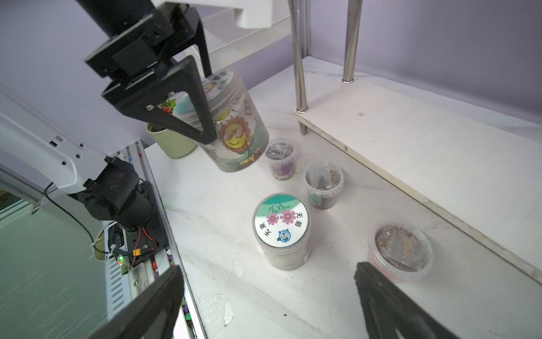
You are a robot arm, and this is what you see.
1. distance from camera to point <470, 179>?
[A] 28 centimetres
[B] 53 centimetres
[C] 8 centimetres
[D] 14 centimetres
[A]
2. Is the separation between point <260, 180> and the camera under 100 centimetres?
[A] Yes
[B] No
[A]
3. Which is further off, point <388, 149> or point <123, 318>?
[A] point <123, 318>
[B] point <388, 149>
[B]
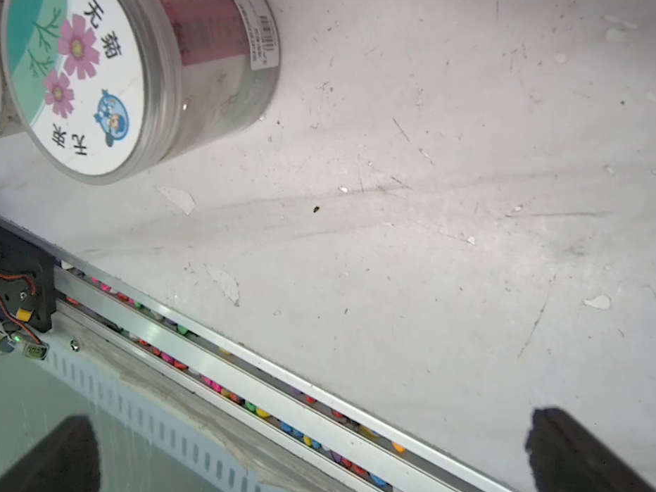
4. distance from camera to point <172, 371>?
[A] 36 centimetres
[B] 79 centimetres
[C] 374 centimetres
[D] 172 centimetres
[A]
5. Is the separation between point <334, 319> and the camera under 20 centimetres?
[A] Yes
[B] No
[B]
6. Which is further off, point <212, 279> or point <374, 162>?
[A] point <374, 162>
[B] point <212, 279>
[B]
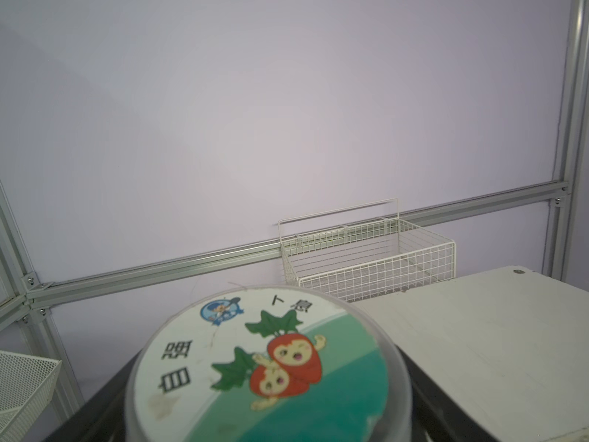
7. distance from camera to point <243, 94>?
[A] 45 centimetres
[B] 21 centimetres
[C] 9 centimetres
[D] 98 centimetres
[A]
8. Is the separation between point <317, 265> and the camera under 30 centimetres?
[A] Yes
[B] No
[B]
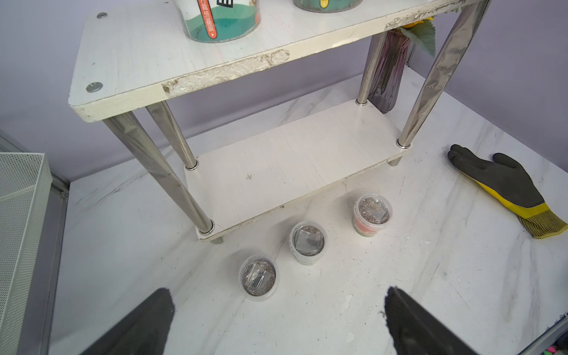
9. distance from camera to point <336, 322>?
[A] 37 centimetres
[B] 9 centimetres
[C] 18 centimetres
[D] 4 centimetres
[A]
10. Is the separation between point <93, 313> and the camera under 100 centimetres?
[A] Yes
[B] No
[A]
